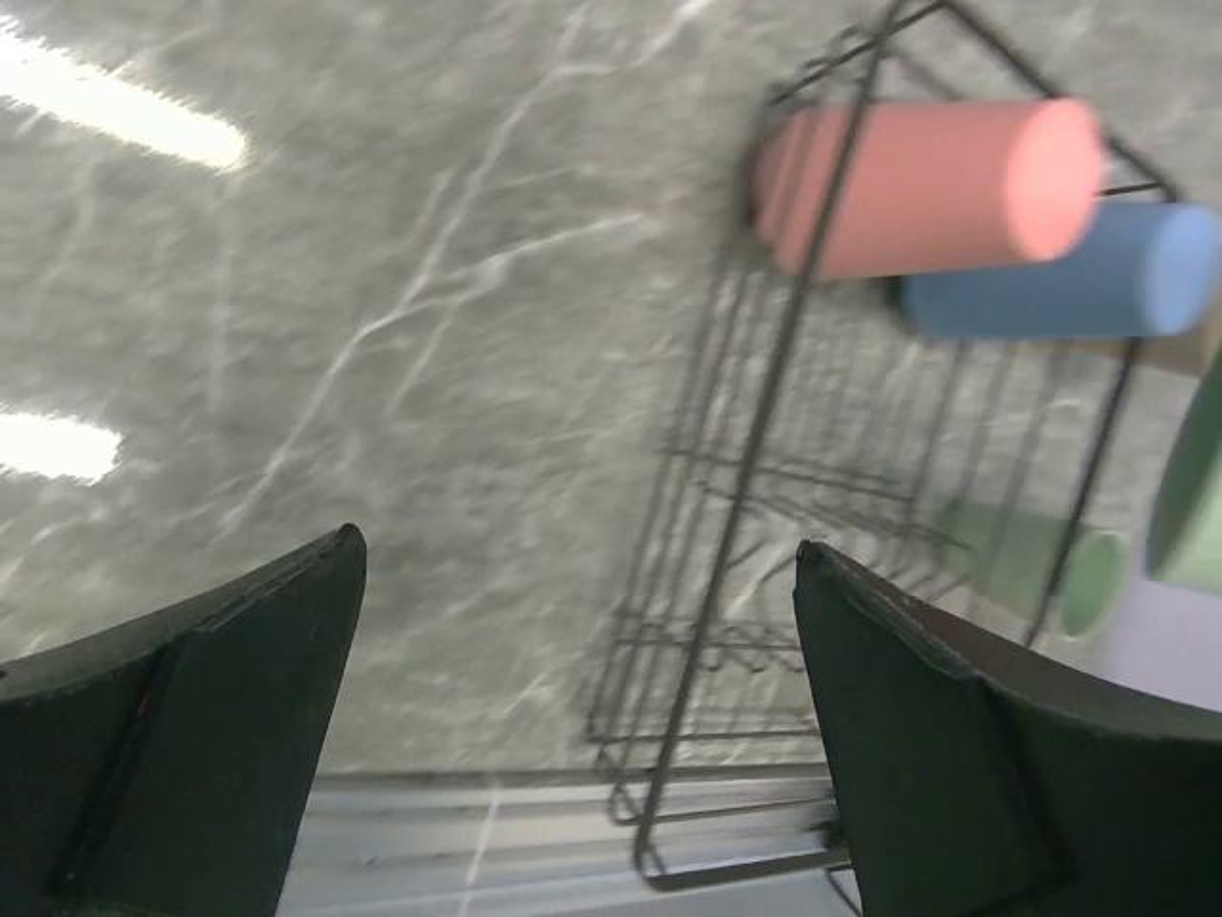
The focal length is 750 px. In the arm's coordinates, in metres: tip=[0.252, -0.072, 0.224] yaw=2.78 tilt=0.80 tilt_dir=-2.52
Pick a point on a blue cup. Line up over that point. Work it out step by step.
Blue cup: pixel (1138, 277)
Spot straight below the gripper: (358, 398)
Error right in the picture ≈ 0.319 m
Error up in the picture ≈ 0.058 m
Picture right, in the arm's axes = (cos(yaw), sin(yaw)) = (cos(2.78), sin(2.78)) = (-0.935, 0.354)
Picture up, in the arm's axes = (-sin(yaw), cos(yaw)) = (-0.354, -0.935)
Move = error right * picture right + error up * picture up = 0.319 * (-0.935, 0.354) + 0.058 * (-0.354, -0.935) = (-0.319, 0.059) m
Target = tip + move = (0.252, -0.072) + (-0.319, 0.059) = (-0.067, -0.013) m
Distance to move = sqrt((-0.319)^2 + 0.059^2) = 0.324 m
Lined up before moving (within 0.02 m)? 0.324 >= 0.02, so no
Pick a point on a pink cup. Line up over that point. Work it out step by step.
Pink cup: pixel (961, 186)
Spot straight below the gripper: (358, 398)
Error right in the picture ≈ 0.207 m
Error up in the picture ≈ 0.090 m
Picture right, in the arm's axes = (cos(yaw), sin(yaw)) = (cos(2.78), sin(2.78)) = (-0.935, 0.354)
Picture up, in the arm's axes = (-sin(yaw), cos(yaw)) = (-0.354, -0.935)
Move = error right * picture right + error up * picture up = 0.207 * (-0.935, 0.354) + 0.090 * (-0.354, -0.935) = (-0.225, -0.011) m
Target = tip + move = (0.252, -0.072) + (-0.225, -0.011) = (0.027, -0.083) m
Distance to move = sqrt((-0.225)^2 + (-0.011)^2) = 0.225 m
Lined up before moving (within 0.02 m)? 0.225 >= 0.02, so no
